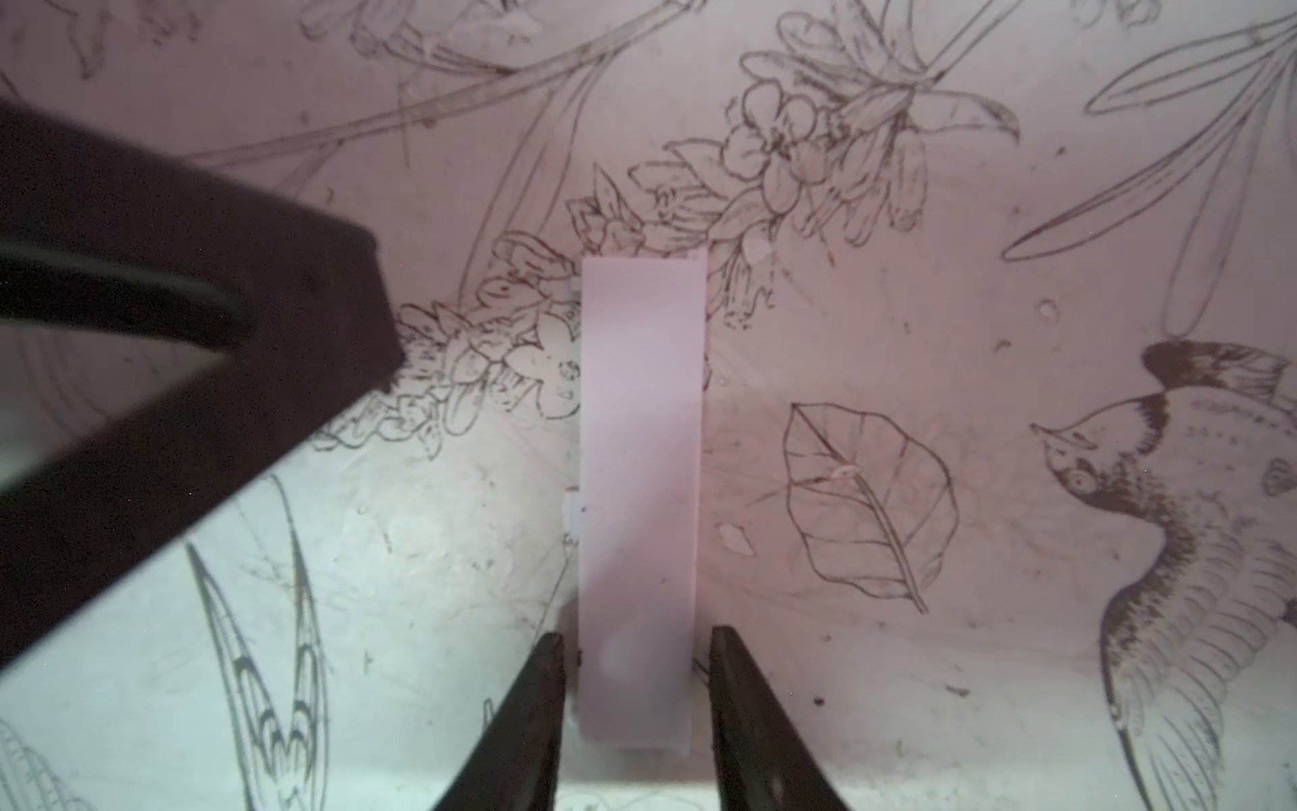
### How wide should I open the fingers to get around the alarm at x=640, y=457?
2.4 cm

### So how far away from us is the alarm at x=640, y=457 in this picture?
9.0 cm

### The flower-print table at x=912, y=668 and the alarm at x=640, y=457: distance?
7.4 cm

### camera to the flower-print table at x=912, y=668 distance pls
9.9 cm

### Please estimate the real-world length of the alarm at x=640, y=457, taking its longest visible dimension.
9.4 cm

